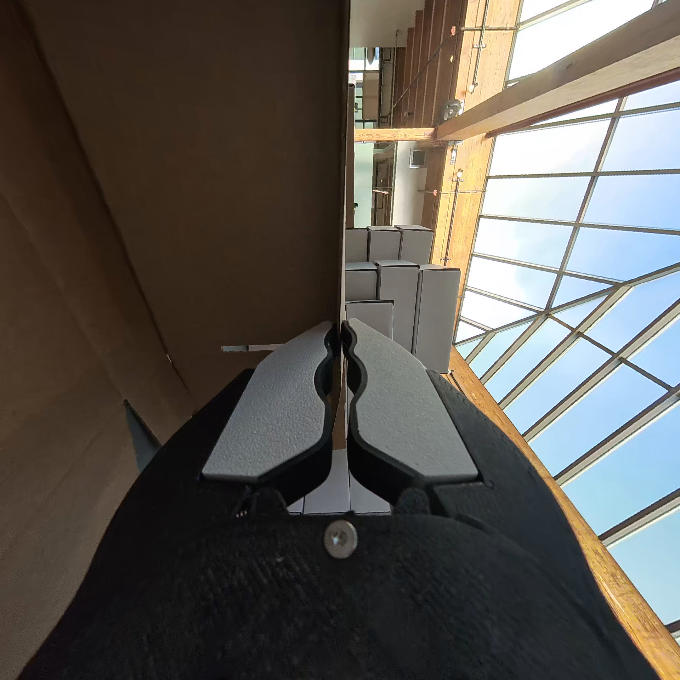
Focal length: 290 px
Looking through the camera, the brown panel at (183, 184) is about 0.115 metres away.
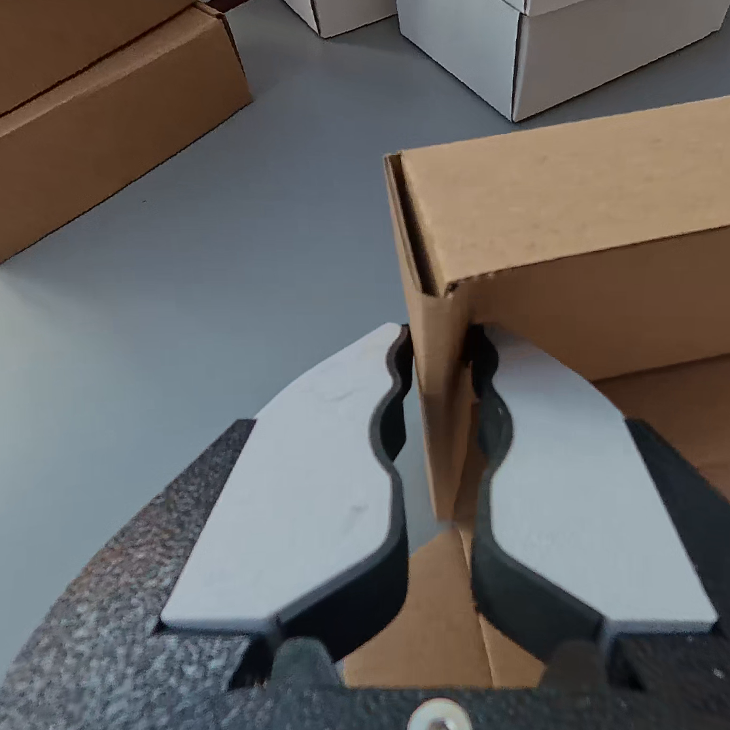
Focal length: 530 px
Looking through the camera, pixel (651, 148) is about 0.096 metres away.
